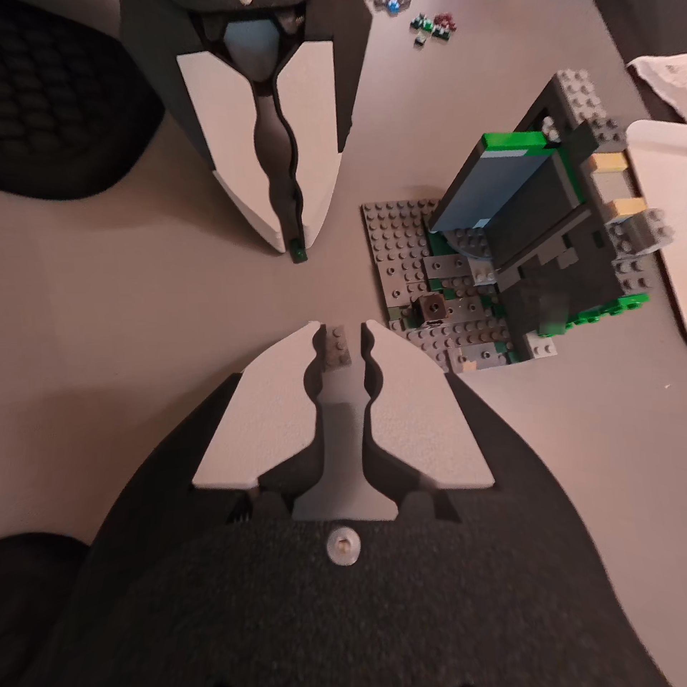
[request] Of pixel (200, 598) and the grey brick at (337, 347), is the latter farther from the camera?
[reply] yes
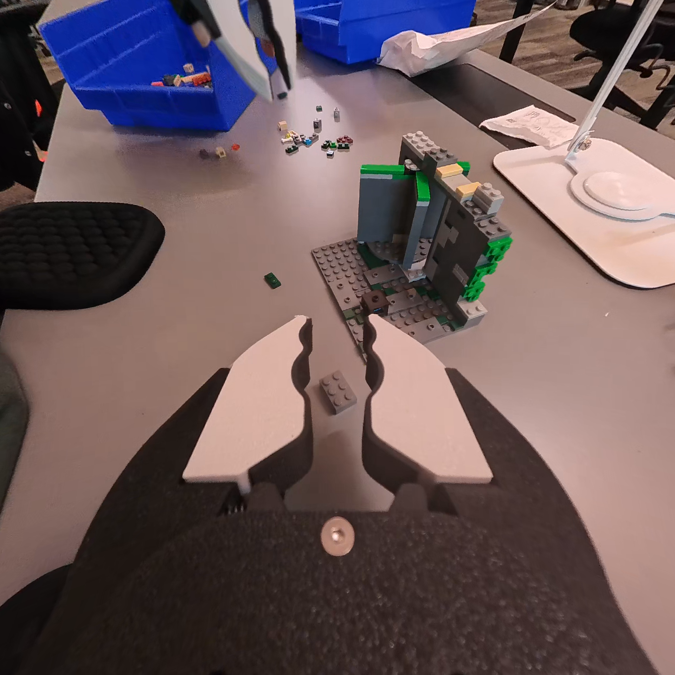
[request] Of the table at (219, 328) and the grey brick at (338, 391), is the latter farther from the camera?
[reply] no
